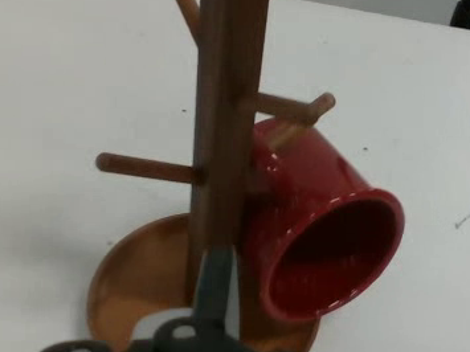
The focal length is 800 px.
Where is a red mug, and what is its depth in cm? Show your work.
Position in the image: (330, 257)
Endpoints: (312, 319), (332, 146)
Size in pixels = sqrt((332 - 312)**2 + (319 - 146)**2) = 174 px
Actual size ~ 10.4 cm
Depth = focal length * actual size / size in pixels = 800 * 10.4 / 174 = 47.8 cm
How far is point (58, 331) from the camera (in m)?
0.499
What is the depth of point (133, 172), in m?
0.404
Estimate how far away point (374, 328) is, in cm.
53.2
